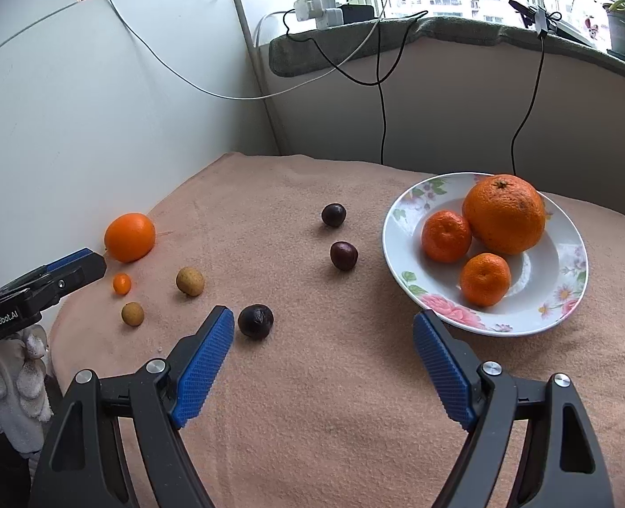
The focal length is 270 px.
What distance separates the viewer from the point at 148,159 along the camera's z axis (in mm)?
356

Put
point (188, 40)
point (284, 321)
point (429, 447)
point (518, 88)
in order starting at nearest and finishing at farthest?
point (429, 447) < point (284, 321) < point (518, 88) < point (188, 40)

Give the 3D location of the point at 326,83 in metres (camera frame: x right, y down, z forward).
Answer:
(0.024, -0.303, 0.421)

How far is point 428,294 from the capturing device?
6.59 inches

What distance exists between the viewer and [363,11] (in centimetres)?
34.6

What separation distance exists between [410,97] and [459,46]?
0.395 ft

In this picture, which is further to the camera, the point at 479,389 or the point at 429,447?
the point at 429,447

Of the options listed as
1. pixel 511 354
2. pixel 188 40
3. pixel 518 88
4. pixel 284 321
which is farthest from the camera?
pixel 188 40

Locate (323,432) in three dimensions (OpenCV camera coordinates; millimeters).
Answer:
(6, 108, 141)

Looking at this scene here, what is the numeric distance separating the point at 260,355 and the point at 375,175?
0.243m

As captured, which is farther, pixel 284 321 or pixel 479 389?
pixel 284 321

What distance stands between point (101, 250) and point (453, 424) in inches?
18.09

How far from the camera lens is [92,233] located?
30.6 cm

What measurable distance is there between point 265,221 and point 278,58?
0.352 metres

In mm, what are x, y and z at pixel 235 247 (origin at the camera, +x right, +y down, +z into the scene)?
(-83, -7, 287)

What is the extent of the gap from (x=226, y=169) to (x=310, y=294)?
31.2 centimetres

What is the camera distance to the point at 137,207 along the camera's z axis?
36.6cm

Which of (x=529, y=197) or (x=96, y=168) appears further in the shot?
(x=96, y=168)

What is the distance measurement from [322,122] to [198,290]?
1.306ft

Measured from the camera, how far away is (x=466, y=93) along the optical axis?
308mm

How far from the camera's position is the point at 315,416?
5.85 inches

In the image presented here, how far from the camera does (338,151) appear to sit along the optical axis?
0.515m

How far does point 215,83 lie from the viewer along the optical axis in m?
0.412
